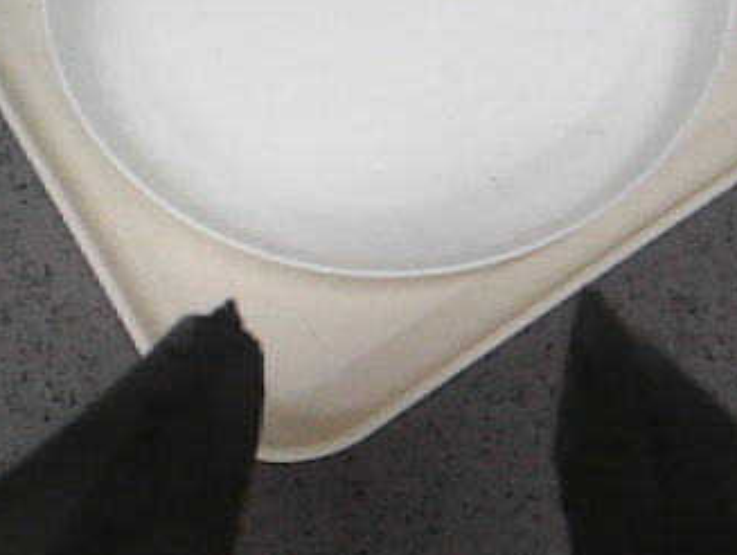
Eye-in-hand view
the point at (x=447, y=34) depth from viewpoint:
30.0 centimeters.
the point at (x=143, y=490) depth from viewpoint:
9.3 centimeters.
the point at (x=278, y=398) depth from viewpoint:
27.2 centimeters.
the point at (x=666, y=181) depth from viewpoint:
28.7 centimeters.
